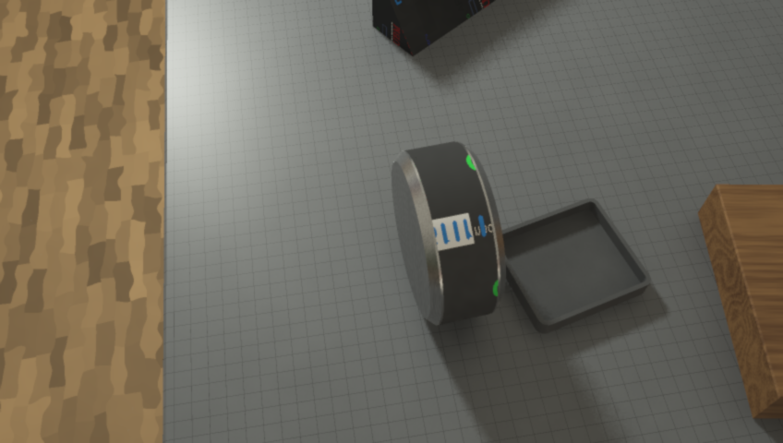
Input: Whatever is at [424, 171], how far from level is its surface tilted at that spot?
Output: 11°
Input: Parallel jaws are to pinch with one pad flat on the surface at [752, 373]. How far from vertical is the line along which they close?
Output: 90°
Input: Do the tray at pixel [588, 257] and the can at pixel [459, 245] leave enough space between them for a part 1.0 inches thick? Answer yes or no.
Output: No
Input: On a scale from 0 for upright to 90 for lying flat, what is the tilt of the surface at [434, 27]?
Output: 34°
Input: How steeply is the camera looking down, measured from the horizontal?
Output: 57°
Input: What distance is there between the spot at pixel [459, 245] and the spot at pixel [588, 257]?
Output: 4.4 inches
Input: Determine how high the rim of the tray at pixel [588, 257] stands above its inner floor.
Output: 0.3 inches
